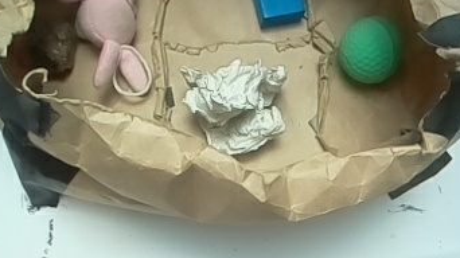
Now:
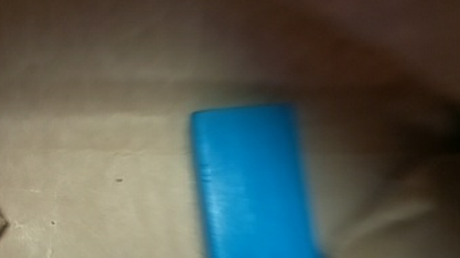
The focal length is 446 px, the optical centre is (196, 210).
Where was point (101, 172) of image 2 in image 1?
out of view
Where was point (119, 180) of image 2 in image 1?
out of view
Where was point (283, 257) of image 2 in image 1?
out of view
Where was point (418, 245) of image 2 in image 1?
out of view
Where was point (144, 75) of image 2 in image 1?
out of view
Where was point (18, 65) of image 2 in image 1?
out of view
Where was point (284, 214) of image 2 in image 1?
out of view
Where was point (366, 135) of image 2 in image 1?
out of view
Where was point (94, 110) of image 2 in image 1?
out of view
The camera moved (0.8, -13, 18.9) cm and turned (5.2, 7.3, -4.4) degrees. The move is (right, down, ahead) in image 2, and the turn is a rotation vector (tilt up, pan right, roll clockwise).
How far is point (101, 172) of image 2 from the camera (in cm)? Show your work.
Same point in image 1: out of view, so can't triangulate
Depth by eye ≈ 13.2 cm
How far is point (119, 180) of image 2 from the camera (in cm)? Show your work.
Same point in image 1: out of view, so can't triangulate
Depth by eye ≈ 13.3 cm
